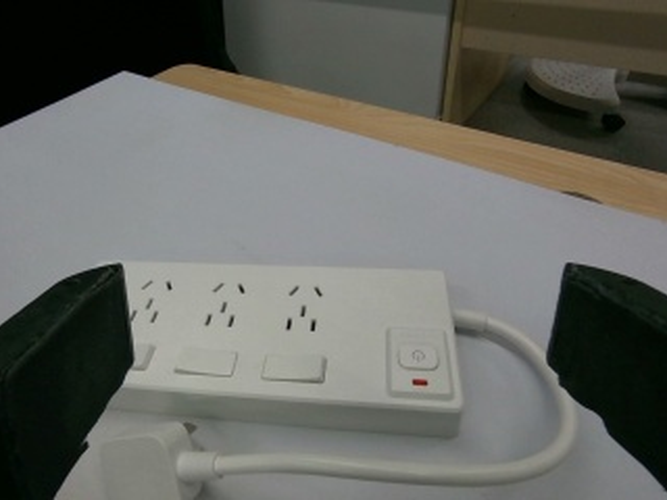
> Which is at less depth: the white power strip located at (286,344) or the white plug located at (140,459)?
white plug
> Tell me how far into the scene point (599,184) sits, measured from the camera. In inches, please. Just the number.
15.2
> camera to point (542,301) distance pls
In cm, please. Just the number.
27.2
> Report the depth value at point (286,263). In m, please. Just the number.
0.302
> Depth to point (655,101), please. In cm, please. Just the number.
167.9
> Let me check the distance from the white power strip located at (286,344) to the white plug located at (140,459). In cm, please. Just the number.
8.2
